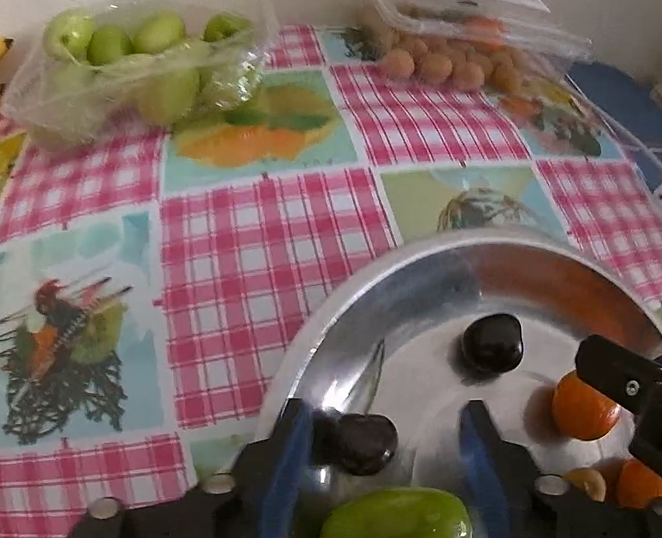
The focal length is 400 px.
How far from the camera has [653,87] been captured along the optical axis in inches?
16.03

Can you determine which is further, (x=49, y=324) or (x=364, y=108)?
(x=364, y=108)

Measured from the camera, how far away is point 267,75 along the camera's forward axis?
27.4 cm

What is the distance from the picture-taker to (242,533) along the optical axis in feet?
0.208

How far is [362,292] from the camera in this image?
0.505 feet

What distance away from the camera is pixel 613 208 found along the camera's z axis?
24.1 cm

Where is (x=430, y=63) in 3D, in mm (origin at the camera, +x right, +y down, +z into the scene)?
(72, -160, 273)

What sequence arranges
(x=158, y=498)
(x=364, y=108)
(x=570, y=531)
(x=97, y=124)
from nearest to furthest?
1. (x=570, y=531)
2. (x=158, y=498)
3. (x=97, y=124)
4. (x=364, y=108)

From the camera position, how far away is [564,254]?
0.175m

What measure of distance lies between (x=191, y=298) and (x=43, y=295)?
0.294ft

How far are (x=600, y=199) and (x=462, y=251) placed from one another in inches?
6.41

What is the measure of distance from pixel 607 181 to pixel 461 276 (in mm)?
189

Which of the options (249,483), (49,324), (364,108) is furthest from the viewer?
(364,108)

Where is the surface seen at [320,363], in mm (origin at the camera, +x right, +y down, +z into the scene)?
(-4, 35, 145)

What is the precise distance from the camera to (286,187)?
215mm

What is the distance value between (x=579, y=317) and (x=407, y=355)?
0.099 metres

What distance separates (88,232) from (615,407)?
11.10 inches

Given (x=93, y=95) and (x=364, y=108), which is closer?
(x=93, y=95)

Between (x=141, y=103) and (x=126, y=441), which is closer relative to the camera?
(x=126, y=441)

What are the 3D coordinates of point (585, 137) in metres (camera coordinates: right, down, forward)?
(0.210, -0.118, 0.275)

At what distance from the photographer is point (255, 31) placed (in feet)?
0.681

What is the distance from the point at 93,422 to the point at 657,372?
221 millimetres

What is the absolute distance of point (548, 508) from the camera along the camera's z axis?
5.9cm
